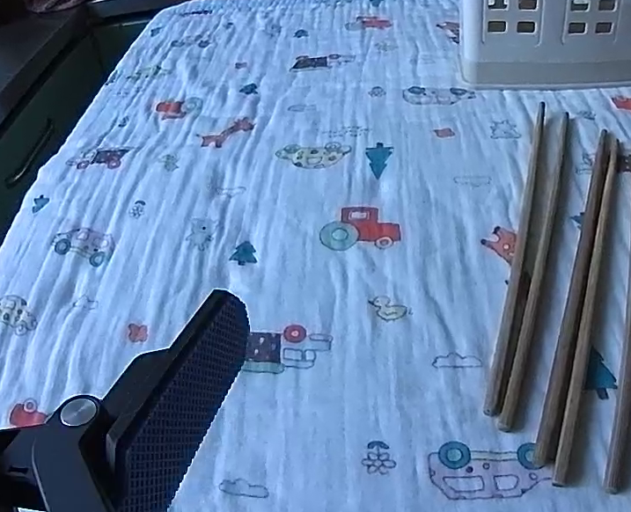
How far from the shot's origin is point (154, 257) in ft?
1.063

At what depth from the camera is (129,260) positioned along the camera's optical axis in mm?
326

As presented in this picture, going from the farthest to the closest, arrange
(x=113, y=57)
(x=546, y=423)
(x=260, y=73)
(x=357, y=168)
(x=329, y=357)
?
1. (x=113, y=57)
2. (x=260, y=73)
3. (x=357, y=168)
4. (x=329, y=357)
5. (x=546, y=423)

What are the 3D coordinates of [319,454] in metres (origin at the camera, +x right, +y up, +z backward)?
(-0.002, -0.087, -0.229)

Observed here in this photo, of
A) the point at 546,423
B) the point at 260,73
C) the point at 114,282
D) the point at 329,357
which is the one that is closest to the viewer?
the point at 546,423

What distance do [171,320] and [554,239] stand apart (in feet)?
0.708

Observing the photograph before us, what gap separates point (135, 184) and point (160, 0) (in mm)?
486

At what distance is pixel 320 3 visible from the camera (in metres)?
0.552

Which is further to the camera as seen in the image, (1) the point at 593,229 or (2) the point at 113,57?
(2) the point at 113,57

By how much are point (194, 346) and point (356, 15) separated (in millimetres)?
494

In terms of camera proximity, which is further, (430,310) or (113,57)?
(113,57)

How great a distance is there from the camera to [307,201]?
1.102 ft

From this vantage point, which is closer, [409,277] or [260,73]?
[409,277]

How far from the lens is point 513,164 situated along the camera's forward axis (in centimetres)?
32.7

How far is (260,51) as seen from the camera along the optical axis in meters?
0.490

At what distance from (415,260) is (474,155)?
0.319ft

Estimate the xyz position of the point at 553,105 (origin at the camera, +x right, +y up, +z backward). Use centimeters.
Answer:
(17.7, 11.2, -36.7)

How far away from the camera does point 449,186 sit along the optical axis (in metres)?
0.324

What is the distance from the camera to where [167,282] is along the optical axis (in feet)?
1.012

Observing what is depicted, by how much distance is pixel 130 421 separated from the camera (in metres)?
0.081

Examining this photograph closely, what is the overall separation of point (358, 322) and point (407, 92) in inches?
8.45

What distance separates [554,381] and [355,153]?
200mm

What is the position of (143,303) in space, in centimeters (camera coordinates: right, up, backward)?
(-9.9, -3.0, -30.0)
